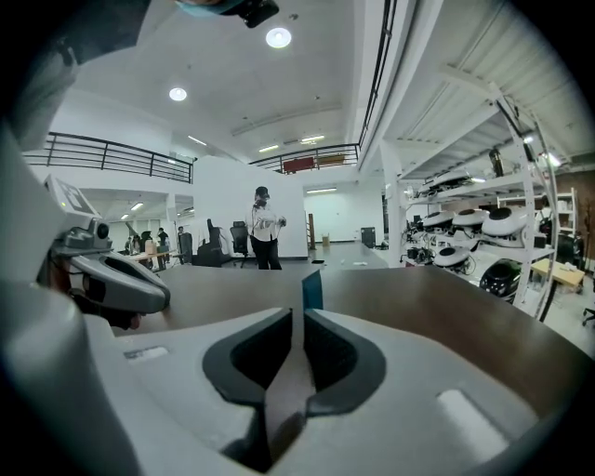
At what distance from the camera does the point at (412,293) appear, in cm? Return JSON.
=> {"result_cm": 26.1}
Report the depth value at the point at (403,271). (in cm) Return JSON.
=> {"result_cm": 39.2}
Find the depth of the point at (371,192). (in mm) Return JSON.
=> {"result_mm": 4976}
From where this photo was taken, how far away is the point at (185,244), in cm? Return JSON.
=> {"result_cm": 349.8}
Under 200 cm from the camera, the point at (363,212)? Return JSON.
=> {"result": false}
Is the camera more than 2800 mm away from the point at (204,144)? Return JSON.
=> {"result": true}
